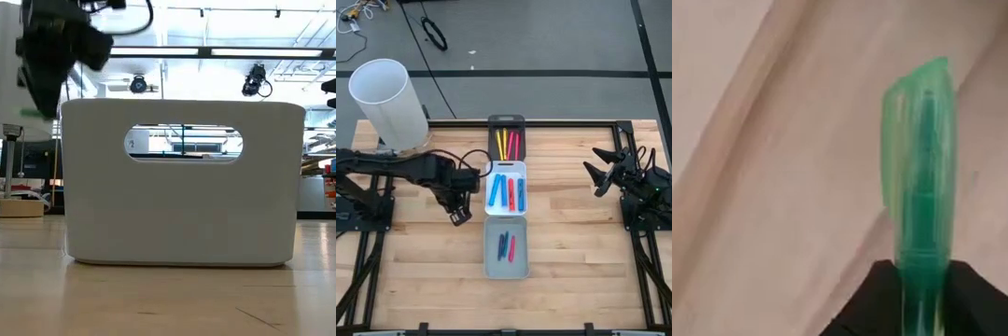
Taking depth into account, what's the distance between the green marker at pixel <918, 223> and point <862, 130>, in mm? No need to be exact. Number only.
144

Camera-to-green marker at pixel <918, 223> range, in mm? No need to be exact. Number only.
89

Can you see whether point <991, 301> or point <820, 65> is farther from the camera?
point <820, 65>

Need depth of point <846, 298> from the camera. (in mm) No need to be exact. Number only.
246

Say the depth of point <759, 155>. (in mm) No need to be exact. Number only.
232

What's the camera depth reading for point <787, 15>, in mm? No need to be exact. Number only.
221

